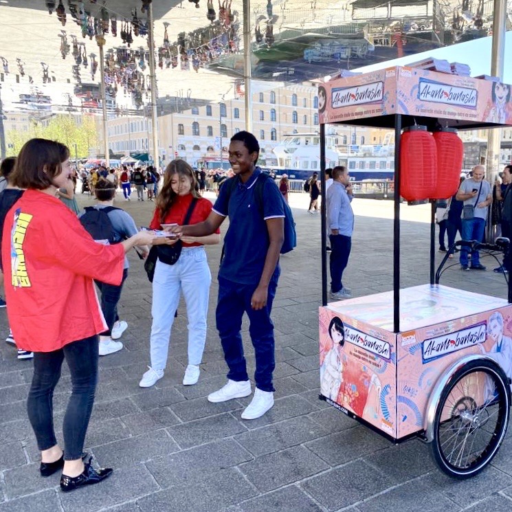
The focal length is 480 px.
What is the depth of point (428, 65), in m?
2.385
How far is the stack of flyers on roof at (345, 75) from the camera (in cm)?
256.8
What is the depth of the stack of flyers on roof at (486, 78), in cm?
261.3
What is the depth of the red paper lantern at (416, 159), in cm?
243.0
